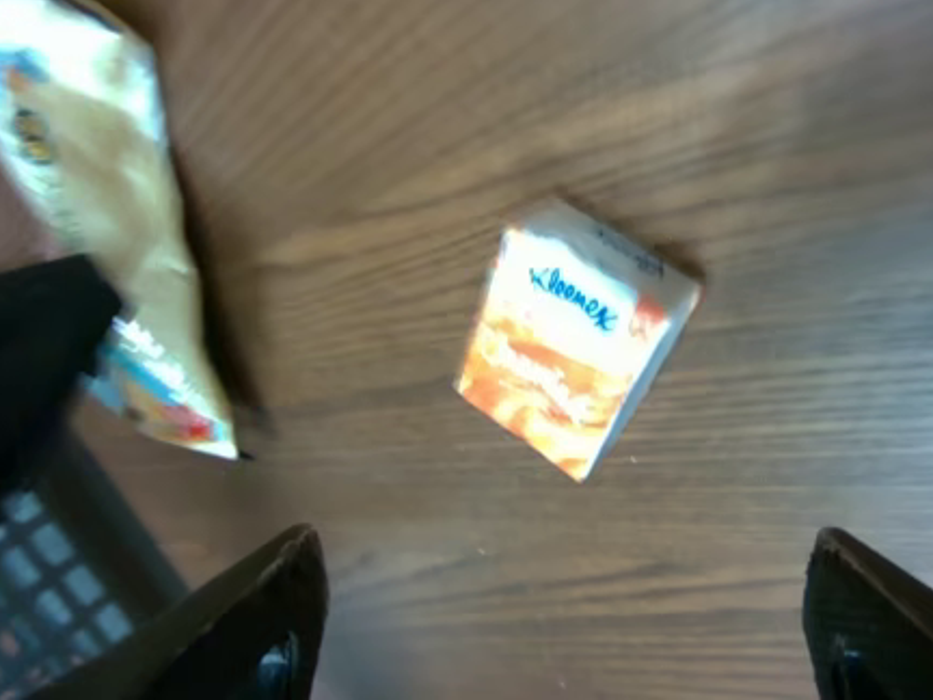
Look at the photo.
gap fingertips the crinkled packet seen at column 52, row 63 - 265 mm
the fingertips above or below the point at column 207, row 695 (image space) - above
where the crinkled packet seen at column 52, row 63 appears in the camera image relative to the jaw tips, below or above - above
